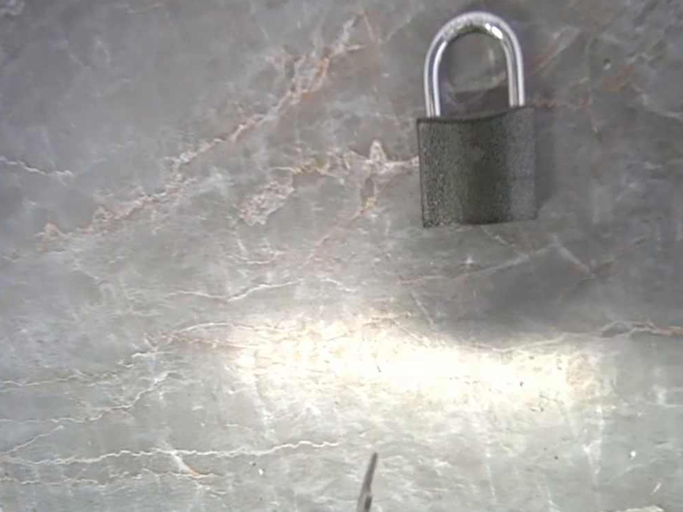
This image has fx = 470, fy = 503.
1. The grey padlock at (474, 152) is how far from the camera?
approx. 12.3 cm
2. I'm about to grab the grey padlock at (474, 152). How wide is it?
approx. 3.0 cm
